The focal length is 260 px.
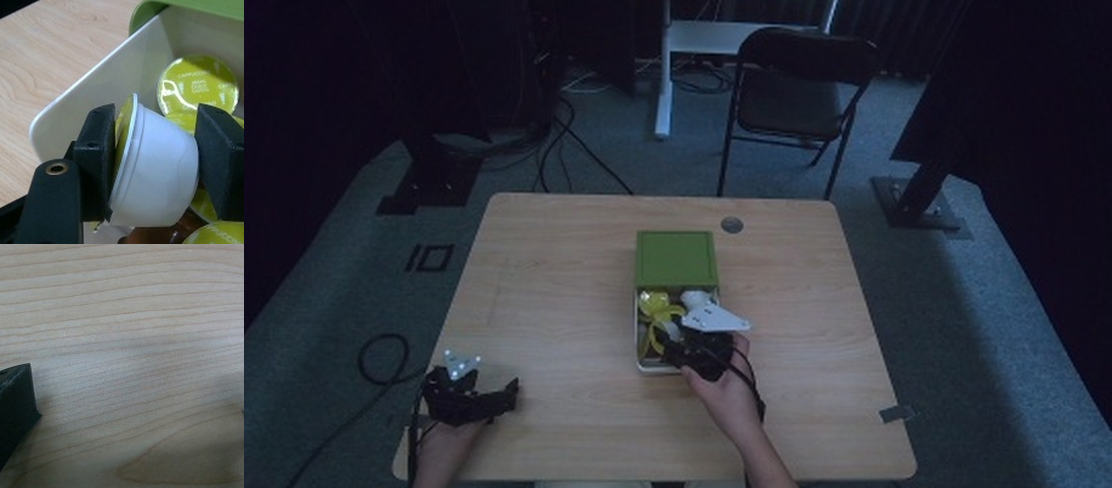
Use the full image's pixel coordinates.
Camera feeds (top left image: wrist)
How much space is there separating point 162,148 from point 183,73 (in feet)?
0.359

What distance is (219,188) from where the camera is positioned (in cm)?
7.8

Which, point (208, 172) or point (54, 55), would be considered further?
point (54, 55)

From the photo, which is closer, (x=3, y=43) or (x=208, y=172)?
(x=208, y=172)

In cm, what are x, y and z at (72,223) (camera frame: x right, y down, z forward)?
(-1.0, 2.0, 5.2)

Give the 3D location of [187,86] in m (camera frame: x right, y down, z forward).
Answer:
(0.045, -0.024, 0.179)

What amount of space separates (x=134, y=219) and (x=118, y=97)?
0.084 meters

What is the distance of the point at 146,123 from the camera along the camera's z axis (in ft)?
0.287

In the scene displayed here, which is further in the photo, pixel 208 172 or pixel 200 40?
pixel 200 40

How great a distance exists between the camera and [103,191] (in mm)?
75

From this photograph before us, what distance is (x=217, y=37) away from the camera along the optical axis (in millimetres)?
167

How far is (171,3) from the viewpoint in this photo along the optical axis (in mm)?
138

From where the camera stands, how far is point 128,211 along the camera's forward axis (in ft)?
0.271

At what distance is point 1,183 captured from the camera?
0.227 metres

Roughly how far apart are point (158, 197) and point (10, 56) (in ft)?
1.111

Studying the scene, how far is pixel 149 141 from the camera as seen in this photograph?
0.275 ft

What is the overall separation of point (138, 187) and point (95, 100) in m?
0.070
